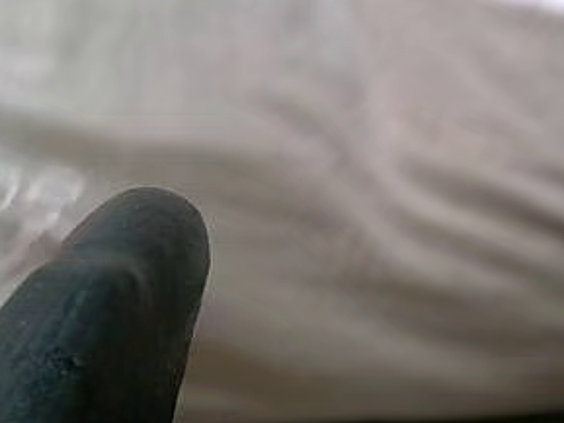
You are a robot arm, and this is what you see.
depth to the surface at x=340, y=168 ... 252 mm
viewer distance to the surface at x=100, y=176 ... 245 mm
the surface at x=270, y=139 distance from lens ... 250 mm
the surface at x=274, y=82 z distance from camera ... 252 mm
